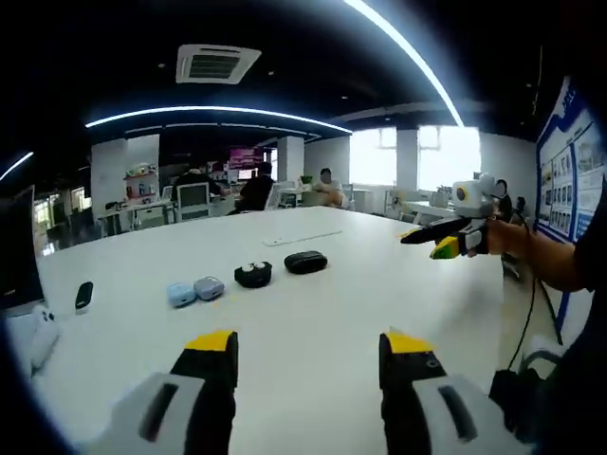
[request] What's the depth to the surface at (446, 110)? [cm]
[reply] 284.9 cm.
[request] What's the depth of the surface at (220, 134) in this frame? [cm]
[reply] 492.2 cm.
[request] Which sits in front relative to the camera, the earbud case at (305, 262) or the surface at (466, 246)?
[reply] The surface at (466, 246).
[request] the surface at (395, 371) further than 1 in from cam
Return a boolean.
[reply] True
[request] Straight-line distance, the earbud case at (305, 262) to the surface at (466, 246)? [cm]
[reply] 29.9 cm.
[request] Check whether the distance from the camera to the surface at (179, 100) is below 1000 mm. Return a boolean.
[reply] False
